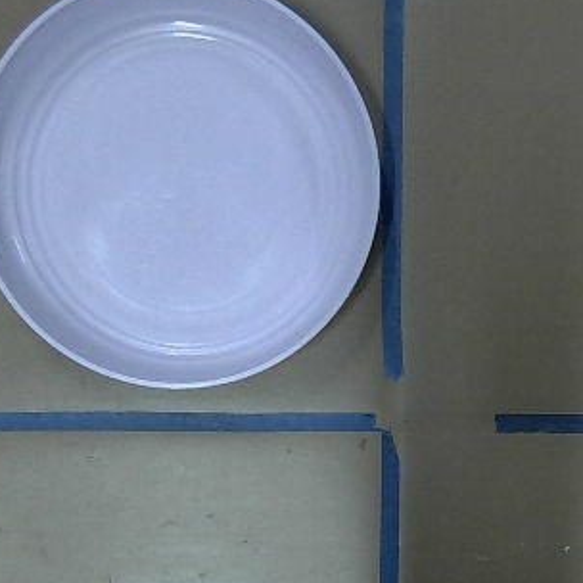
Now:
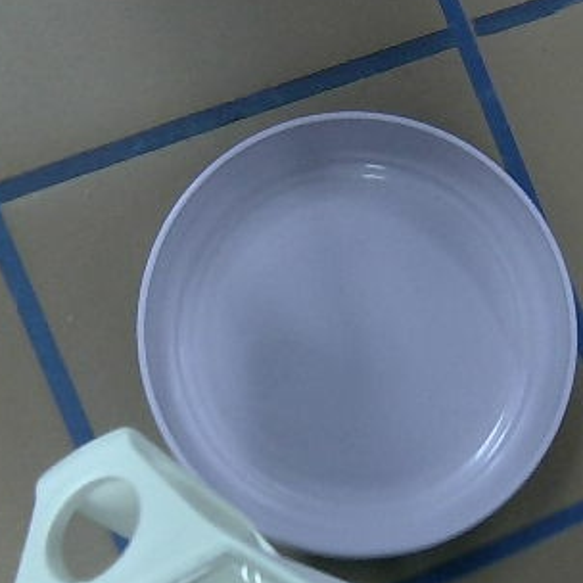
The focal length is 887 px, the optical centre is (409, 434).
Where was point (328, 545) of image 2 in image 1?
[81, 352]
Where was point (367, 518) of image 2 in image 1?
[129, 346]
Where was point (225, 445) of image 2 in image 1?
[33, 233]
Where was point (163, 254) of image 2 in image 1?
[33, 44]
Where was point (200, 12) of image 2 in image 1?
out of view
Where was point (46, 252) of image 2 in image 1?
out of view
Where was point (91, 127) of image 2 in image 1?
out of view
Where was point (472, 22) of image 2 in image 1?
out of view
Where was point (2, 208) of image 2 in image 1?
out of view
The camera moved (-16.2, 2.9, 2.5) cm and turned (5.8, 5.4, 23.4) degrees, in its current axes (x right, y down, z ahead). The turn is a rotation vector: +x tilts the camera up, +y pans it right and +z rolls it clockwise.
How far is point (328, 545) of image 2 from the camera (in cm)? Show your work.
In image 1: (81, 352)
Lens distortion: small
Corrected for the turn = (81, 352) rotated by (-5.8, -5.4, -23.4) degrees = (-4, 598)
Disparity in x = -4 − 328 = -332 px
Pixels from centre = -4 − 409 = -413 px
Depth = (focal length × move right − pixels from centre × move ahead) / disparity = (887 × (-16.2) − (-413) × 2.5) / (-332) = (-14369.4 − (-1032.5)) / (-332) = -13336.9 / (-332) = 40.2 cm
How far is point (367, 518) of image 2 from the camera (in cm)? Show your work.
In image 1: (129, 346)
Lens distortion: small
Corrected for the turn = (129, 346) rotated by (-5.8, -5.4, -23.4) degrees = (41, 572)
Disparity in x = 41 − 367 = -326 px
Pixels from centre = 41 − 409 = -368 px
Depth = (focal length × move right − pixels from centre × move ahead) / disparity = (887 × (-16.2) − (-368) × 2.5) / (-326) = (-14369.4 − (-920)) / (-326) = -13449.4 / (-326) = 41.3 cm
